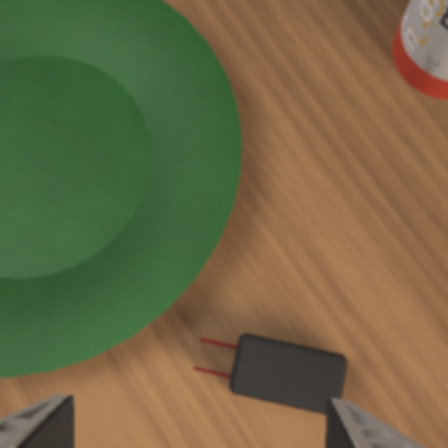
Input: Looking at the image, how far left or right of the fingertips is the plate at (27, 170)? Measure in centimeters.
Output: Should be 9.6 cm to the left.
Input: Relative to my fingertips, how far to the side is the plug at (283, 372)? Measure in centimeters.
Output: 2.8 cm to the right.
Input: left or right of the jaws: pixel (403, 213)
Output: Should be right.
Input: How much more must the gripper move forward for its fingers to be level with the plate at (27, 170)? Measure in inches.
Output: 4.8 in from the fingertips.
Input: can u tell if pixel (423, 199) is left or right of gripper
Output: That's right.
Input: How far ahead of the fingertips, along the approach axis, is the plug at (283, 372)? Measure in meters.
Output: About 0.082 m, forward only.
